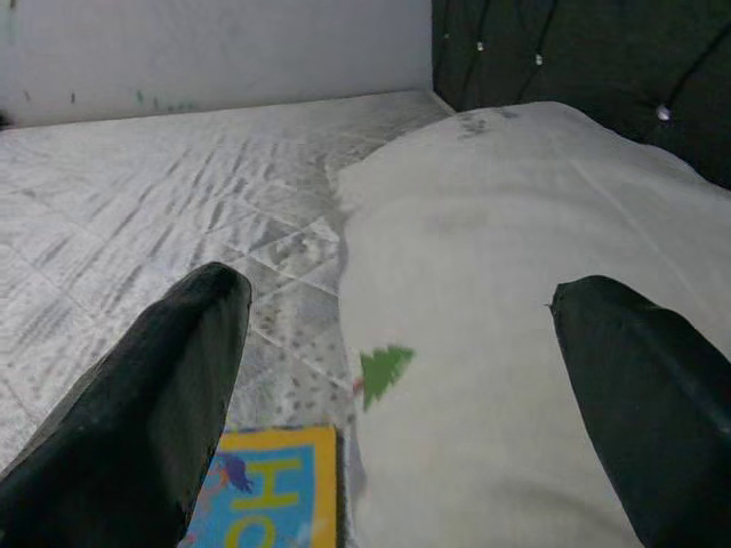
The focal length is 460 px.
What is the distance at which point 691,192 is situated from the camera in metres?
0.29

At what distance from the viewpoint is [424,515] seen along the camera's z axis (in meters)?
0.22

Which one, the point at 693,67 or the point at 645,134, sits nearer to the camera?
the point at 693,67

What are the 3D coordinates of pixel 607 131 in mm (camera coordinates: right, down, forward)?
(228, -130, 436)

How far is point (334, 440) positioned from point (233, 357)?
306mm

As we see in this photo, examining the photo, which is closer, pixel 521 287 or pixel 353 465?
pixel 521 287

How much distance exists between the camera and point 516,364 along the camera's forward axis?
0.772 feet

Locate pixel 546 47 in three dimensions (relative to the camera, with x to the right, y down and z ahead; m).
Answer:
(0.259, -0.317, 0.660)

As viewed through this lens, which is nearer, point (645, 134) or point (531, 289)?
point (531, 289)

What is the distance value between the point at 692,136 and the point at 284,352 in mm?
431

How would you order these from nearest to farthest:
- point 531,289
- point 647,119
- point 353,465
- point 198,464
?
point 198,464 → point 531,289 → point 353,465 → point 647,119

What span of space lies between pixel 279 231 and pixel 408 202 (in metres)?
0.34

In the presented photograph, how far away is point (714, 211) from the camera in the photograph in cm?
27.6

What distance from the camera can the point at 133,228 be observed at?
726 mm

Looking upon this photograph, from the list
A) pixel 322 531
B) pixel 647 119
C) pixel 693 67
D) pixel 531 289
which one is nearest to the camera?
pixel 531 289

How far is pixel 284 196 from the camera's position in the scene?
31.39 inches

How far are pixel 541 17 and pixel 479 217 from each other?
0.49 m

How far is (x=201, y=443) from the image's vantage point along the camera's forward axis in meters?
0.07

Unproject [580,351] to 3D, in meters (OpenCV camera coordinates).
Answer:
(0.043, 0.016, 0.093)

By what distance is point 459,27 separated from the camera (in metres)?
1.04

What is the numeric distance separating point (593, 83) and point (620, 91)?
0.06m

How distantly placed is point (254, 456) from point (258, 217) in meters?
0.44

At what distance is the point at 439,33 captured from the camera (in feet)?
4.00
